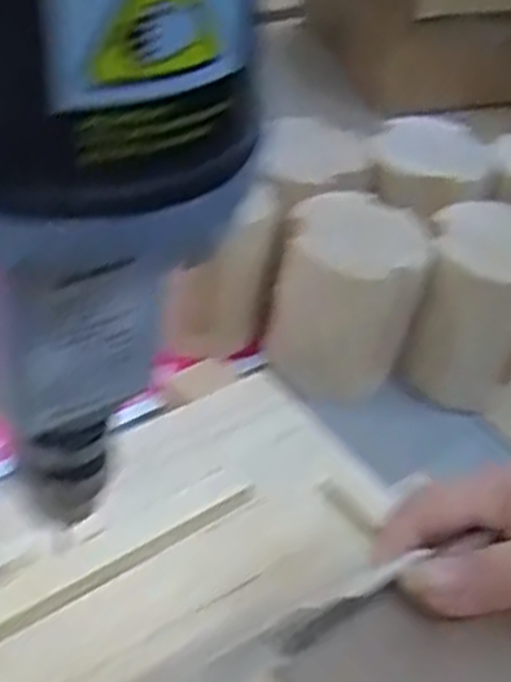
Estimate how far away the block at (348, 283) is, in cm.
55.9
